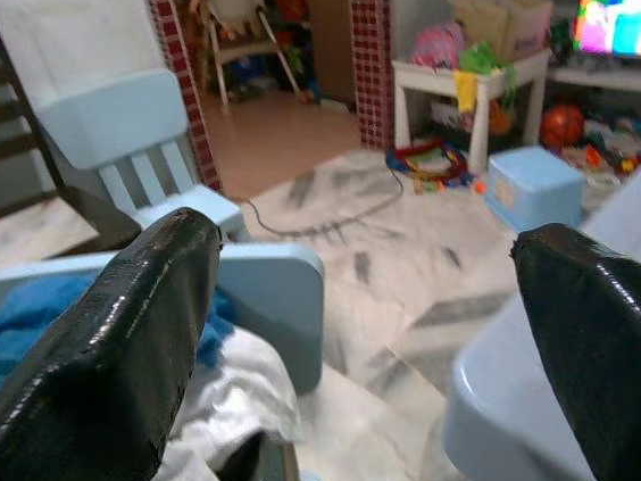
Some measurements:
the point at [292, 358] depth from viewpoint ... 49.4 centimetres
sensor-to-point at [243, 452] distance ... 32.8 centimetres
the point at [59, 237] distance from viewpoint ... 95.1 centimetres
